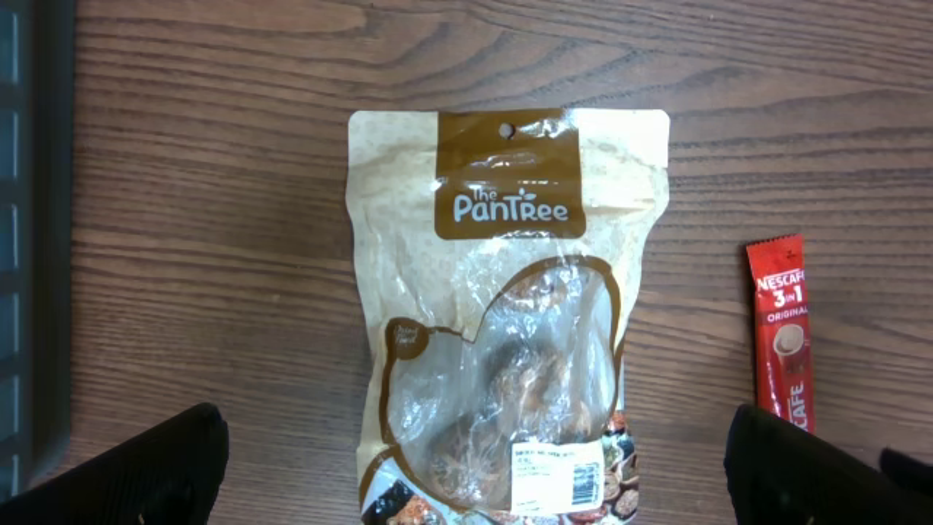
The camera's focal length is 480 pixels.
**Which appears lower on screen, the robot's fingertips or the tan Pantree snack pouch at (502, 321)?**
the robot's fingertips

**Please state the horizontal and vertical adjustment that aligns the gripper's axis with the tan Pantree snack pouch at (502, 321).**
right: 1.7 cm and down: 5.2 cm

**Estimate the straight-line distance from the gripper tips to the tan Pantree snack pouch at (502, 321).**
13.1 cm

